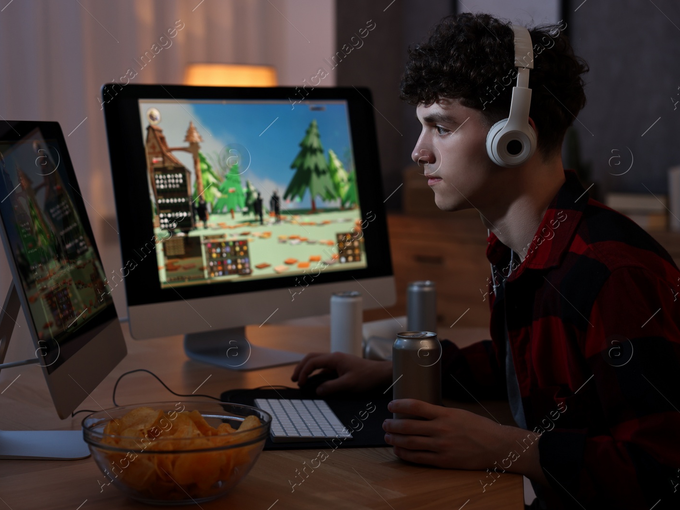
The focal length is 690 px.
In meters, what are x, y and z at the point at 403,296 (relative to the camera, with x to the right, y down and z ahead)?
(0.31, 0.20, 3.35)

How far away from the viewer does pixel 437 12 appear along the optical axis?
3787 mm

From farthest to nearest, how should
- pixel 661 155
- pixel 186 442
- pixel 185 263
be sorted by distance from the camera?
pixel 661 155 → pixel 185 263 → pixel 186 442

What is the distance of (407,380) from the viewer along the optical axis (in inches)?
33.0

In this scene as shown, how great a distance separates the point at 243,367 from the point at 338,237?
0.35 meters

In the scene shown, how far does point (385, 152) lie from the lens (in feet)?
13.1

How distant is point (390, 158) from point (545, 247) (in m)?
3.12

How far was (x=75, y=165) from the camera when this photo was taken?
270 cm

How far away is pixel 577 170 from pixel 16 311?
249 centimetres

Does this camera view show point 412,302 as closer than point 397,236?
Yes

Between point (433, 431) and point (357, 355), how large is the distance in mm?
510

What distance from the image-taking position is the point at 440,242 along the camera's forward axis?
3.14m

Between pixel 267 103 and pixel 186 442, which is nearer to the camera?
pixel 186 442

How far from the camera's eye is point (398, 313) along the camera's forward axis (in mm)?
3421

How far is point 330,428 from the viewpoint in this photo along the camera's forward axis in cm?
94

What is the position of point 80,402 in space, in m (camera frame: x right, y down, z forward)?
(-0.33, 0.19, 0.86)

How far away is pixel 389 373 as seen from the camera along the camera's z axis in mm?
1113

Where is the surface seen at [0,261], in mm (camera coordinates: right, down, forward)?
(-1235, 23, 2484)

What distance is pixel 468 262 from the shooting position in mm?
3028

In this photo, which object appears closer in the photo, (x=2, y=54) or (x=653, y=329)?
(x=653, y=329)

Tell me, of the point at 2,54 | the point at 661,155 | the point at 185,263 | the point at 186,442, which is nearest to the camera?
the point at 186,442

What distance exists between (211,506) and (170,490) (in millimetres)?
47

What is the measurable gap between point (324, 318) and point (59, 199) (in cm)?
103
